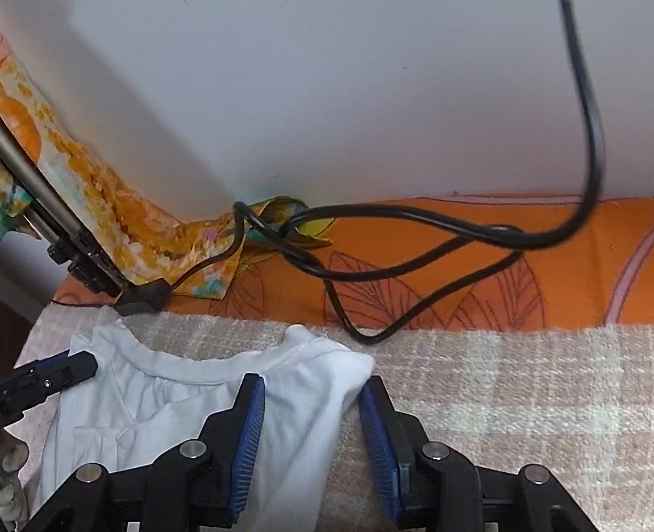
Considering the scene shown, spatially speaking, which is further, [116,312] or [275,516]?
[116,312]

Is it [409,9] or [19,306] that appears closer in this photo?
[409,9]

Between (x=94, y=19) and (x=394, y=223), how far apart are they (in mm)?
205

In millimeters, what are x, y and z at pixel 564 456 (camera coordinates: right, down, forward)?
(80, 61, 82)

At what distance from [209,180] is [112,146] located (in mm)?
84

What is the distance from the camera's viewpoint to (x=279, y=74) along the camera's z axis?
0.467ft

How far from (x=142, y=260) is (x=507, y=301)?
0.248 metres

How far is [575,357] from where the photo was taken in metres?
0.100

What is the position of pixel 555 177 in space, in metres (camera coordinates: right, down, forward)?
(0.111, -0.044, 0.138)

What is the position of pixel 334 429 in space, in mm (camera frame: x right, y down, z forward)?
(3, 59, 117)

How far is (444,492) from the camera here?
0.203ft

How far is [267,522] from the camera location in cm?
9.9

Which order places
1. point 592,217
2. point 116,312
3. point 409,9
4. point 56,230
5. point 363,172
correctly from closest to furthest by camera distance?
point 409,9 < point 592,217 < point 363,172 < point 56,230 < point 116,312

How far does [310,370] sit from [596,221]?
150 mm

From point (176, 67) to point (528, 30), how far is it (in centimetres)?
16.3

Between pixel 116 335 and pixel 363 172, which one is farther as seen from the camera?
pixel 116 335

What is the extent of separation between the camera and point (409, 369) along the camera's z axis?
12.8 cm

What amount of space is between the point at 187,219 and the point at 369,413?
0.728 ft

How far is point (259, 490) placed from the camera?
11.0 cm

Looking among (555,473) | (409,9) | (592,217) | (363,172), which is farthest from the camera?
(363,172)

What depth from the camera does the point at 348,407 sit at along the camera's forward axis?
0.127 meters

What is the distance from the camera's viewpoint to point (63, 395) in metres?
0.185

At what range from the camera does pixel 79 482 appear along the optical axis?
5.4cm
